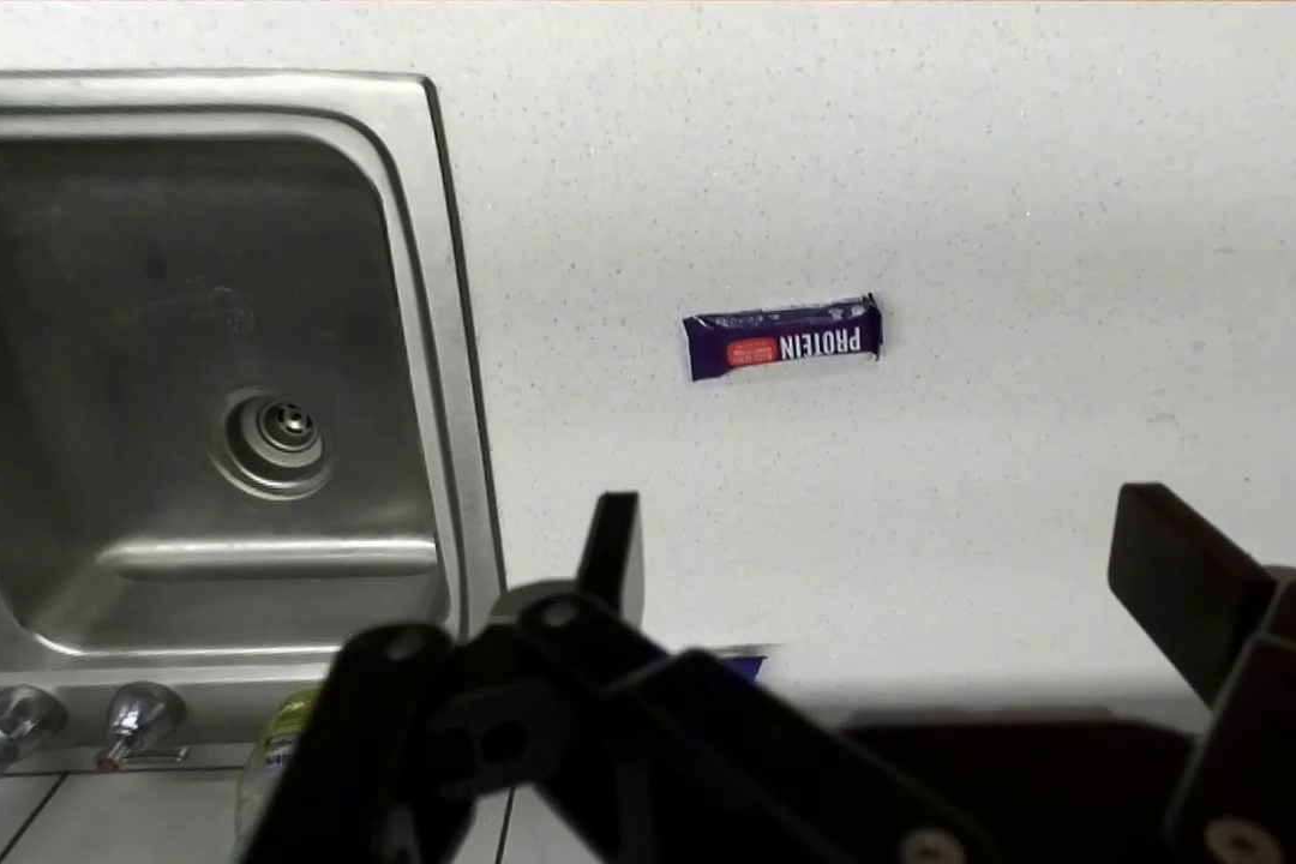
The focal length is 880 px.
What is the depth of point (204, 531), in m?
0.830
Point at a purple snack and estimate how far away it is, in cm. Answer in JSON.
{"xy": [755, 337], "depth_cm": 61.9}
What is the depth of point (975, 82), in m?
0.566
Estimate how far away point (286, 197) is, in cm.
70.1
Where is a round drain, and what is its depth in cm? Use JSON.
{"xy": [269, 442], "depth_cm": 83.1}
